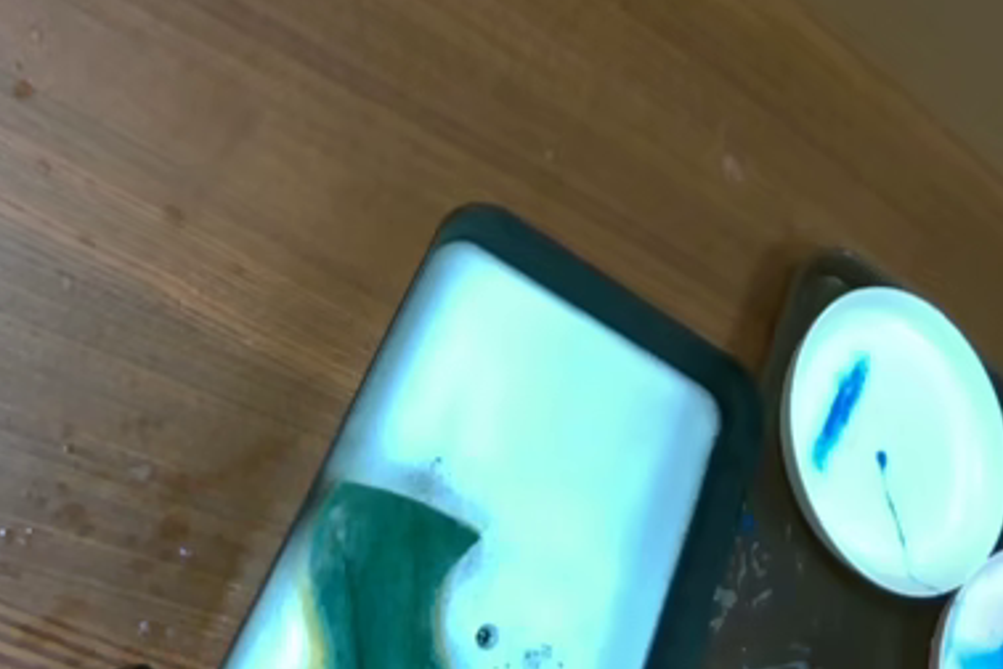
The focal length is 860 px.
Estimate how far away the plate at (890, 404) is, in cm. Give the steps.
Physical span ~ 18.4 cm
Edges: (896, 290), (896, 593)
Span in the image = 593 - 290 = 303 px
Depth = focal length * physical span / span in the image = 860 * 18.4 / 303 = 52.2 cm
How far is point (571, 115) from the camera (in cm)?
46.3
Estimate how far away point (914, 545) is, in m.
0.520
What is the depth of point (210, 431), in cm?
34.3
